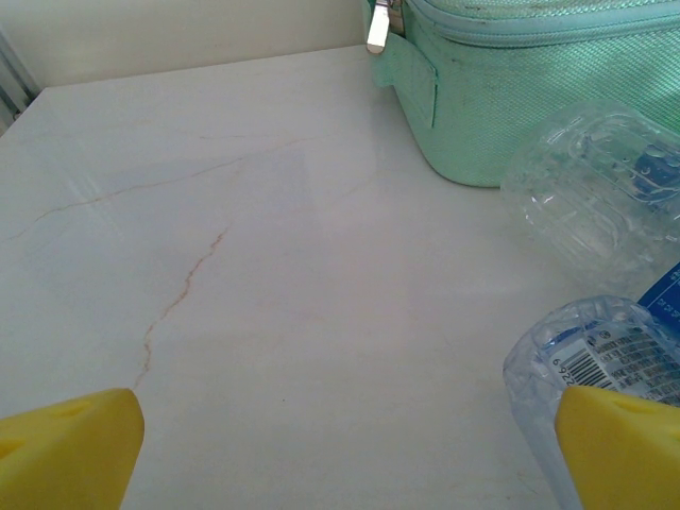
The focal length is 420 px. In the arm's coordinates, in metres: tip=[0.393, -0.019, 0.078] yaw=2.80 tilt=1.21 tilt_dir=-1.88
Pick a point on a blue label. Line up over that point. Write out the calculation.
Blue label: at (660, 300)
Spot straight below the gripper: (365, 487)
Offset right in the image ≈ 0.094 m
Offset up in the image ≈ 0.039 m
Image right, in the arm's axes = (cos(yaw), sin(yaw)) = (cos(2.80), sin(2.80)) = (-0.942, 0.335)
Image up, in the arm's axes = (-sin(yaw), cos(yaw)) = (-0.335, -0.942)
Move = offset right × image right + offset up × image up = 0.094 × (-0.942, 0.335) + 0.039 × (-0.335, -0.942) = (-0.102, -0.005) m
New position = tip + move = (0.393, -0.019) + (-0.102, -0.005) = (0.291, -0.024) m
Length of the move = √((-0.102)² + (-0.005)²) = 0.102 m
Lined up before moving (within 0.02 m)? 0.102 ≥ 0.02, so no
